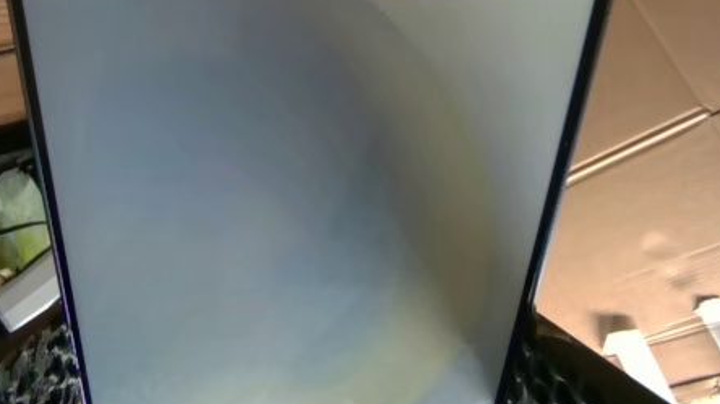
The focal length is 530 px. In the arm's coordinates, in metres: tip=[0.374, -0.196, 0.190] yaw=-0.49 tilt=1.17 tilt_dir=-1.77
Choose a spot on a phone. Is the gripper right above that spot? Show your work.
Phone: pixel (310, 21)
Where the gripper would land: (298, 333)
Offset right in the picture ≈ 0.028 m
Offset up in the picture ≈ 0.031 m
Picture right, in the arm's axes = (cos(yaw), sin(yaw)) = (cos(-0.49), sin(-0.49)) = (0.882, -0.471)
Picture up, in the arm's axes = (-sin(yaw), cos(yaw)) = (0.471, 0.882)
Move = offset right * picture right + offset up * picture up = 0.028 * (0.882, -0.471) + 0.031 * (0.471, 0.882) = (0.039, 0.014) m
Goal = tip + move = (0.374, -0.196) + (0.039, 0.014) = (0.413, -0.182) m
Distance to move = sqrt(0.039^2 + 0.014^2) = 0.041 m
Lined up (within 0.02 m)? 0.041 >= 0.02, so no
